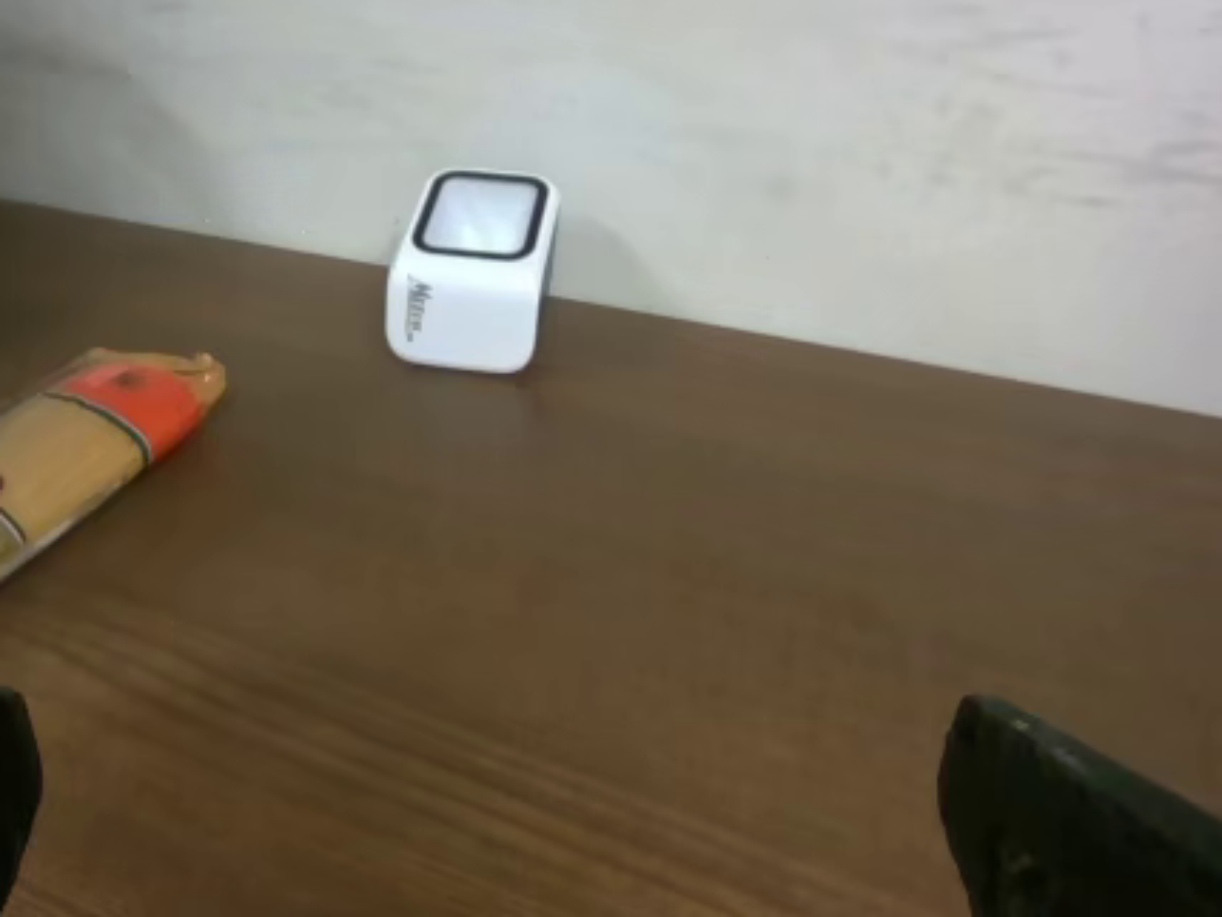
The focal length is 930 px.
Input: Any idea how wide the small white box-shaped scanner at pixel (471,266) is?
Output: 90 mm
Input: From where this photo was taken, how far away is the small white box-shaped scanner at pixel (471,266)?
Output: 535 mm
